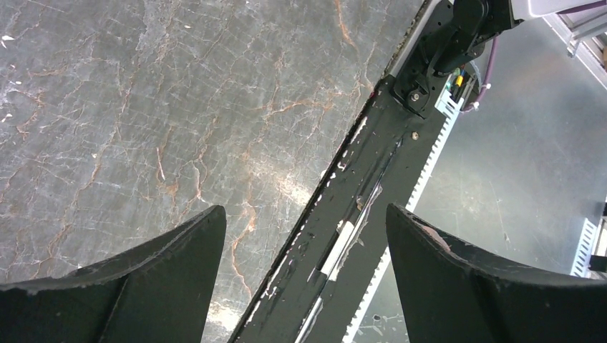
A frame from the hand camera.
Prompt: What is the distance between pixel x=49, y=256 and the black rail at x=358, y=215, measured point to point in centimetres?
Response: 32.1 centimetres

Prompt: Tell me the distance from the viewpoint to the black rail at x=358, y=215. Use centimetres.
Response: 39.3 centimetres

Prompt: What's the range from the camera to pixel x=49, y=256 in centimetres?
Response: 27.6 centimetres

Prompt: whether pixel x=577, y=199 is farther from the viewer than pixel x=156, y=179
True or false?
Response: true

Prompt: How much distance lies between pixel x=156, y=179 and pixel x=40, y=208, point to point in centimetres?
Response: 9.9 centimetres

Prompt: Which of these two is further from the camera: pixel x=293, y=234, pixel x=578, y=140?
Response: pixel x=578, y=140

